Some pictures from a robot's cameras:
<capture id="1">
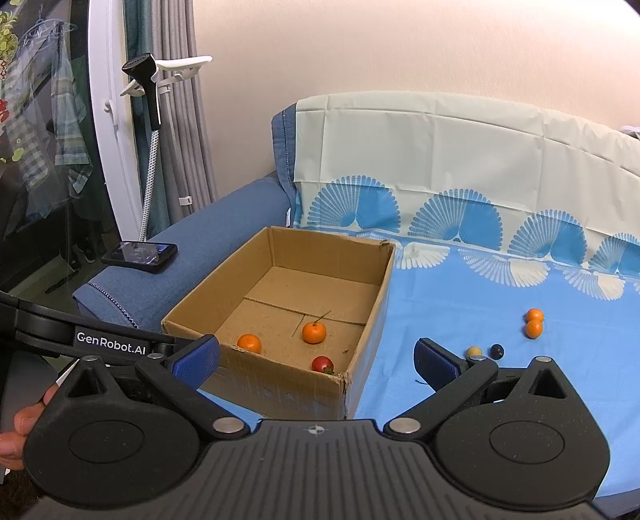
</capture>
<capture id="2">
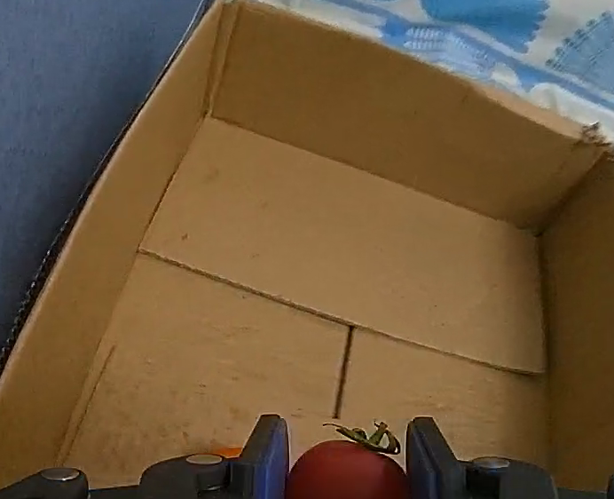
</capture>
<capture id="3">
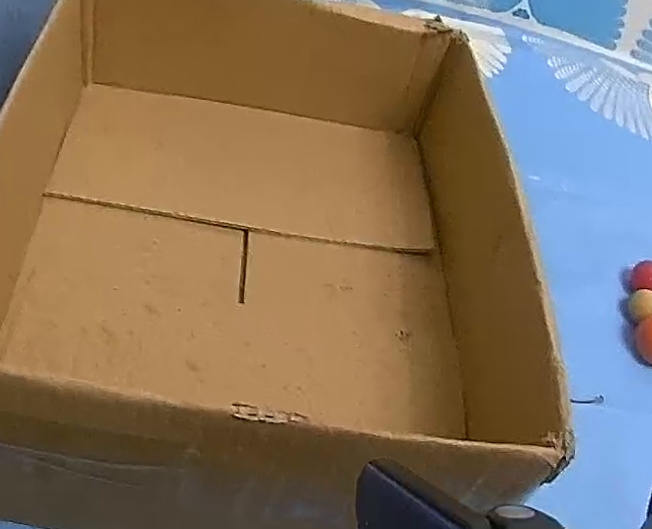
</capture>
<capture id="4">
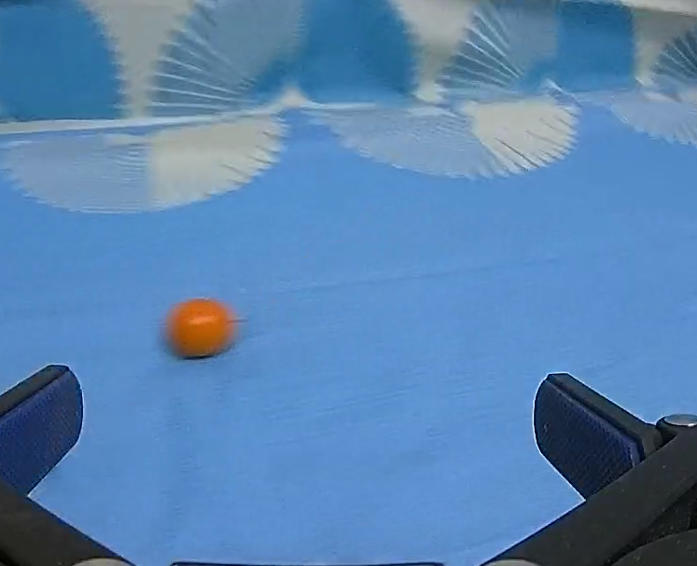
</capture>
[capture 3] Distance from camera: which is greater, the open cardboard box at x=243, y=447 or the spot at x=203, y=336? the spot at x=203, y=336
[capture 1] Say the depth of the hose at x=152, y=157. 78.4cm
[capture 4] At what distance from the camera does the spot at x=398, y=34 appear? 66.0cm
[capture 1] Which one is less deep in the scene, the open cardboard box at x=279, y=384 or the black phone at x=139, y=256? the open cardboard box
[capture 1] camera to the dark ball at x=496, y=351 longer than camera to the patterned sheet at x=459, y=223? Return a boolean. false
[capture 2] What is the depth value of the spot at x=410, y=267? 42.6cm
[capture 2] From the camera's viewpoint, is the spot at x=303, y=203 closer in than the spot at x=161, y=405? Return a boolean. false
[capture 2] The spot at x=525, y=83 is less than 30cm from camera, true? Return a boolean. false
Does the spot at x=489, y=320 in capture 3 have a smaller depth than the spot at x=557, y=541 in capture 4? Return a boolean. false
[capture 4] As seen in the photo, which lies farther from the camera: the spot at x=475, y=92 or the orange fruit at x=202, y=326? the spot at x=475, y=92
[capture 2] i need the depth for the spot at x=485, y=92 40.5cm
